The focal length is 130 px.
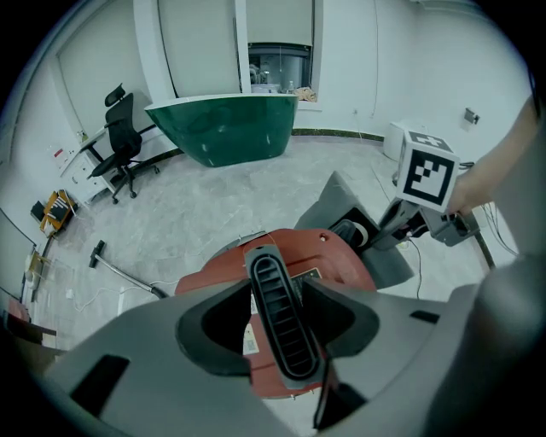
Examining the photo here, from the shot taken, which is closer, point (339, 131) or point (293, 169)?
point (293, 169)

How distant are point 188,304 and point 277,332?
0.064 m

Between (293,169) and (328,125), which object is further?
(328,125)

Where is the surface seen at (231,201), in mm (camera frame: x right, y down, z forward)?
(-291, -113, 823)

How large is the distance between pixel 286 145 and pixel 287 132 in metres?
0.153

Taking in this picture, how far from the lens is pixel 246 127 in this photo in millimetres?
827

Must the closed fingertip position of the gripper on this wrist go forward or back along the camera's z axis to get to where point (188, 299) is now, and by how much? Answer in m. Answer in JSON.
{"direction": "back", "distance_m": 0.052}

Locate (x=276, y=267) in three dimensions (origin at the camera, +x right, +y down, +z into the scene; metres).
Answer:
(0.001, 0.041, 0.102)

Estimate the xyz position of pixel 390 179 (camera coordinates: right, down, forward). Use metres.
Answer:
(1.114, -0.376, 0.988)

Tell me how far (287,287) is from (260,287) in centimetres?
2.1

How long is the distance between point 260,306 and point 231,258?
0.100m

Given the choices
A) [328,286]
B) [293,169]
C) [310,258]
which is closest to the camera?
[328,286]

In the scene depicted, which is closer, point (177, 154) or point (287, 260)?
point (287, 260)

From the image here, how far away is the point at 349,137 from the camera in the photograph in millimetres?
1586

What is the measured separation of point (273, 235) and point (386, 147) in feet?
6.682

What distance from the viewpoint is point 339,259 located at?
0.463ft

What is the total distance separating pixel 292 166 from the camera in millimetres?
1061

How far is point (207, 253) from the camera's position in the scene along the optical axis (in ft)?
2.001

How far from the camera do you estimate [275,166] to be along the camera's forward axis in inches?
41.54

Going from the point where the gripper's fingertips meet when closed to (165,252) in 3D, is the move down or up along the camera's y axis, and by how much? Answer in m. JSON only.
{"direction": "down", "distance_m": 0.144}

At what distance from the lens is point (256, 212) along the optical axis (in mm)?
759

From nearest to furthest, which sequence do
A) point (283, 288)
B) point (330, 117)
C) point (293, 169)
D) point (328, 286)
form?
point (328, 286) → point (283, 288) → point (293, 169) → point (330, 117)

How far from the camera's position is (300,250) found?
0.508 ft

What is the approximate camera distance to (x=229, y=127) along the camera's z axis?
0.791m

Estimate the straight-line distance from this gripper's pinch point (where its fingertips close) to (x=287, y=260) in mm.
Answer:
38

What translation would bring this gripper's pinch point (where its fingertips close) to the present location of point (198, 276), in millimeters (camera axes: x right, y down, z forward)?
(-115, 28, 45)

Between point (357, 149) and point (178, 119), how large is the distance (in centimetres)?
183.5
